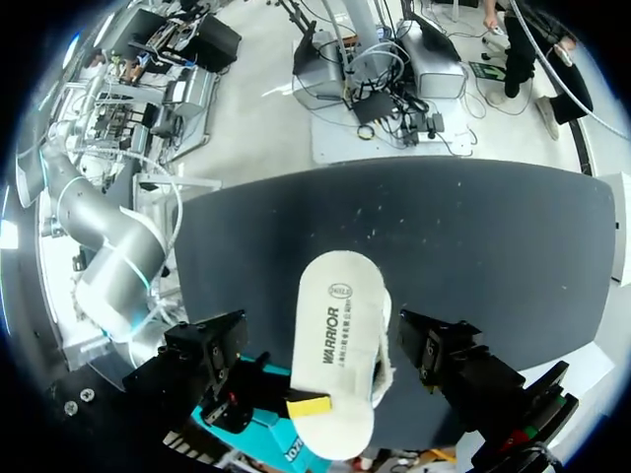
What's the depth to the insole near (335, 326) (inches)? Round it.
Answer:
6 in
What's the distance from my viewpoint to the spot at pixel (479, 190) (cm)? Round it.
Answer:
23 cm
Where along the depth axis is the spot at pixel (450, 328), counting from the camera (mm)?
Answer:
67 mm
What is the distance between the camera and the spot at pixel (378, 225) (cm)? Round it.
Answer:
29 cm
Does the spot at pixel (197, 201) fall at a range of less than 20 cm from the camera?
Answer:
no
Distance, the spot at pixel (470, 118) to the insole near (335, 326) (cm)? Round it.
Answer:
116 cm
